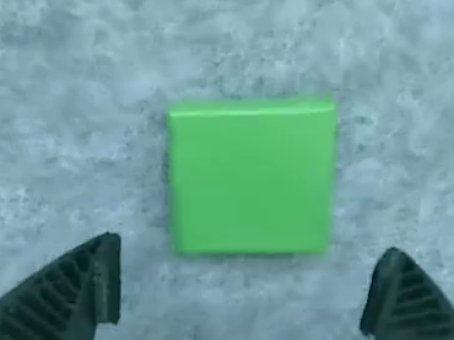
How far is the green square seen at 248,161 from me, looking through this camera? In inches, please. 4.6 in
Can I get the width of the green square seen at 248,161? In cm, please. 3.5 cm
